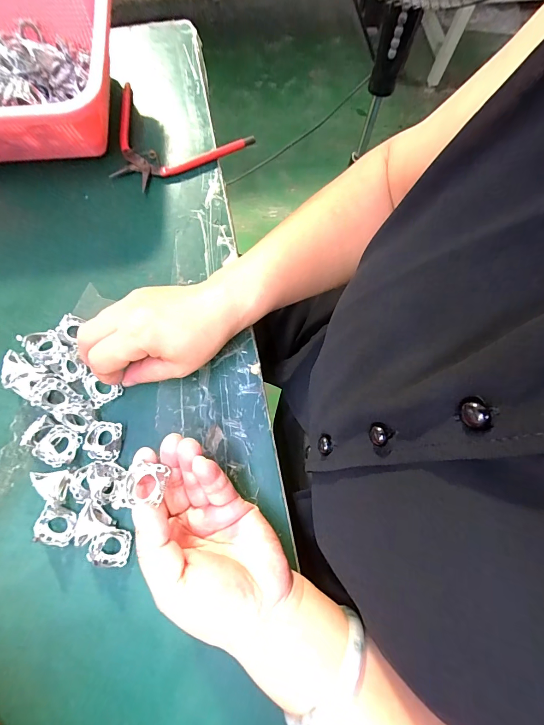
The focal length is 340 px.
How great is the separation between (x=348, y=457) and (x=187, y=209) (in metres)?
0.293

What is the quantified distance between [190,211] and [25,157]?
6.94 inches

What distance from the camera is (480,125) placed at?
16.4 cm

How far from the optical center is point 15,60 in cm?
31.3

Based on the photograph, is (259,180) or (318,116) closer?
(259,180)

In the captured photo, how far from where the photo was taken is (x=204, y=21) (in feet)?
4.619

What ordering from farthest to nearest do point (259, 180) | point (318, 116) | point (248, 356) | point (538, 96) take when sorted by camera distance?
1. point (318, 116)
2. point (259, 180)
3. point (248, 356)
4. point (538, 96)

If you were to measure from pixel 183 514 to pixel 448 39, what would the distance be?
1.882 meters

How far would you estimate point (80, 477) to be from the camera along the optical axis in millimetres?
268

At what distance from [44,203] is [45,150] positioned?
0.049 metres

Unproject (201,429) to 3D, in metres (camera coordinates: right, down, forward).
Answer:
(-0.060, 0.057, 0.284)

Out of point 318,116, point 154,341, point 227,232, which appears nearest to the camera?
point 154,341

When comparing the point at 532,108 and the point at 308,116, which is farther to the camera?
the point at 308,116

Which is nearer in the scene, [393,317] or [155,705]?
[393,317]

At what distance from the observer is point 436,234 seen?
16.9 centimetres

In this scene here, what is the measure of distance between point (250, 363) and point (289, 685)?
215 mm

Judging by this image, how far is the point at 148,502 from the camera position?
20.8 cm

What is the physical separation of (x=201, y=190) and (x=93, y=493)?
0.302 metres

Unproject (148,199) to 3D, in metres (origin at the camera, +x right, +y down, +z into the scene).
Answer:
(-0.127, -0.169, 0.348)

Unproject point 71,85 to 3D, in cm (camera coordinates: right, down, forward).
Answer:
(-19.9, -27.4, 33.2)

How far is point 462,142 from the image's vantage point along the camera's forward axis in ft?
0.562

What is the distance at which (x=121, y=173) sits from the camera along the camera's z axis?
13.80 inches

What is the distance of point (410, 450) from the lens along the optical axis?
15.2 cm
